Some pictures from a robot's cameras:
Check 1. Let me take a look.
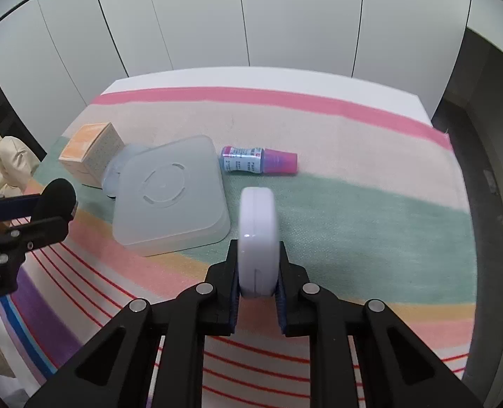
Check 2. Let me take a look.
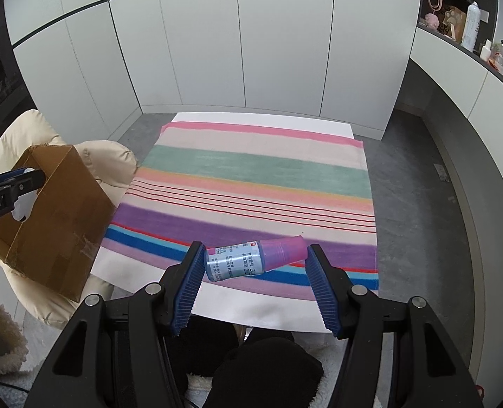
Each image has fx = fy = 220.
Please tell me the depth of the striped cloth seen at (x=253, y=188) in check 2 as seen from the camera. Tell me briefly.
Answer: Around 17.6 inches.
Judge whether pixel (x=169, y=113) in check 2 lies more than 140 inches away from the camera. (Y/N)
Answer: N
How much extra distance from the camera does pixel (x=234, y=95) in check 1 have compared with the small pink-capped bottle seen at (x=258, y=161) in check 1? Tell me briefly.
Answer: 2.8 inches.
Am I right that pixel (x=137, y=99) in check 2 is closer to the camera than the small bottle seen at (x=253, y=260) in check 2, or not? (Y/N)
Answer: N
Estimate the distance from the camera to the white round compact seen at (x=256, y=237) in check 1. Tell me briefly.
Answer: Roughly 3.3 inches.
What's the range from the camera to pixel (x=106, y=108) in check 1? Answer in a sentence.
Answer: The depth is 10.3 inches.
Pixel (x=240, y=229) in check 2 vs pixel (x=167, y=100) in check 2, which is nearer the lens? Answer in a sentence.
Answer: The nearer one is pixel (x=240, y=229) in check 2.
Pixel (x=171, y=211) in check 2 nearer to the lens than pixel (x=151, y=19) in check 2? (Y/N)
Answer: Y
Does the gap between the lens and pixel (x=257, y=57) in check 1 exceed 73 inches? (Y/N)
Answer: N
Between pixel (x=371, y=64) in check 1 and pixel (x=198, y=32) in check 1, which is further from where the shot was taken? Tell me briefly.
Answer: Pixel (x=198, y=32) in check 1, by depth.
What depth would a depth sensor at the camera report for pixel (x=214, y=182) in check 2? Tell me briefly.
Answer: About 18.1 inches.
